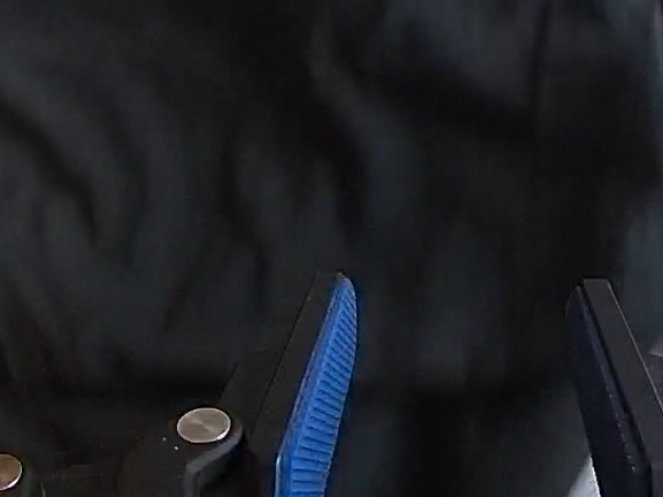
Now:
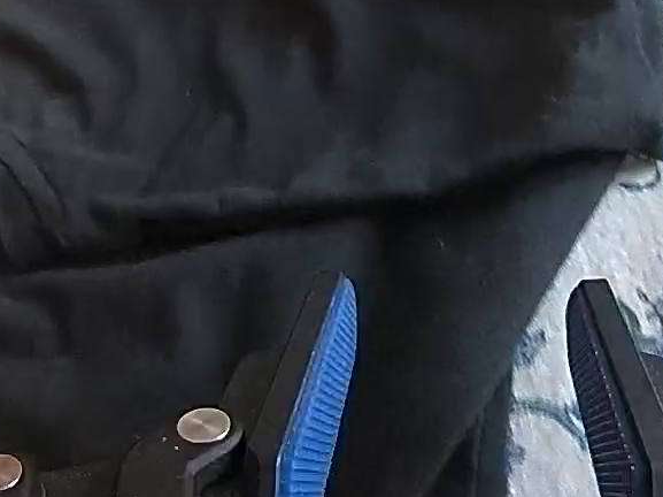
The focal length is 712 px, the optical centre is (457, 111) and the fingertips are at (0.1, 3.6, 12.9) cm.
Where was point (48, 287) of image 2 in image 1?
[55, 425]
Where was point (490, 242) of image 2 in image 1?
[521, 437]
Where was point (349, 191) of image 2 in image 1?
[381, 366]
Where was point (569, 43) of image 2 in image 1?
[615, 223]
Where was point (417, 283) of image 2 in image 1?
[446, 467]
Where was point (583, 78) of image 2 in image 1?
[628, 273]
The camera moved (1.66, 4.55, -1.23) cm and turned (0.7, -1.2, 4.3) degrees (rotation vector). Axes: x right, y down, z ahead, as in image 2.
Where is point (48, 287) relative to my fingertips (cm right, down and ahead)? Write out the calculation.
Match in image 1: (55, 425)
Lens distortion: too large to triangulate
Estimated depth ≈ 17.0 cm
Right of the camera ≈ -11.4 cm
Down from the camera ≈ 4.9 cm
Offset = (right, down, depth) - fingertips = (-11.4, 4.9, 17.0) - (0.1, 3.6, 12.9) = (-11.5, 1.3, 4.1) cm
Would closing now pinch that exact spot? no
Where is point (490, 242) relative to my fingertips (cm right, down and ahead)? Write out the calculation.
Match in image 1: (521, 437)
Lens distortion: too large to triangulate
Estimated depth ≈ 16.3 cm
Right of the camera = (x - centre x) * depth / focal length = (490 - 457) * 16.3 / 712 = 0.8 cm
Down from the camera = (y - centre y) * depth / focal length = (242 - 111) * 16.3 / 712 = 3.0 cm
Offset = (right, down, depth) - fingertips = (0.8, 3.0, 16.3) - (0.1, 3.6, 12.9) = (0.7, -0.6, 3.4) cm
Would closing now pinch that exact spot? no
